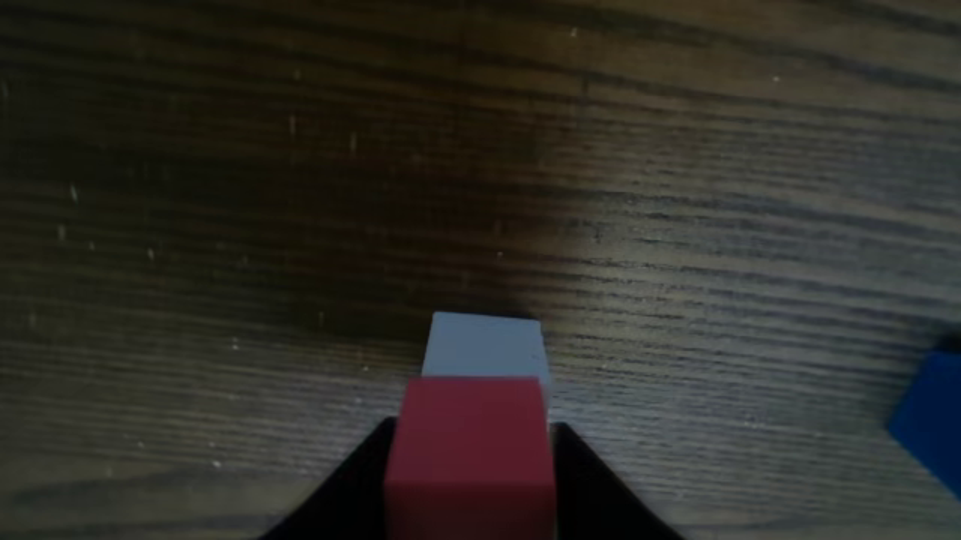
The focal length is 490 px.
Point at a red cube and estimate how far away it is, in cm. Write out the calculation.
Location: (469, 482)
Endpoints: (389, 459), (551, 459)
Span in the image = 551 - 389 = 162 px
Real span ~ 2.5 cm
Distance from the camera = focal length * real span / span in the image = 490 * 2.5 / 162 = 7.6 cm
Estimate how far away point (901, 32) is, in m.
0.092
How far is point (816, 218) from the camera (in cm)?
10.6
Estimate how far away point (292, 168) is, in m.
0.105
